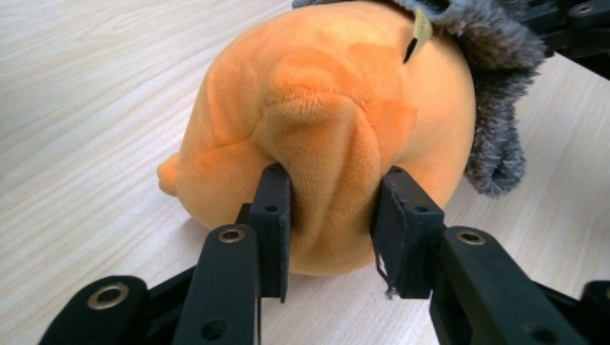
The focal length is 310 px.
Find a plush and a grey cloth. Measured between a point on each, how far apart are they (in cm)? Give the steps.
Plush: at (335, 105), depth: about 8.3 cm
Grey cloth: at (502, 48), depth: about 11.1 cm
Gap in the image plane: about 6.8 cm
Depth gap = 11.1 - 8.3 = 2.8 cm
Total distance = sqrt(gap in the image plane^2 + depth gap^2) = sqrt(6.8^2 + 2.8^2) = 7.4 cm
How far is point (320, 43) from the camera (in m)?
0.091
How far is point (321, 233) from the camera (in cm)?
9.7
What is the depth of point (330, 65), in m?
0.103
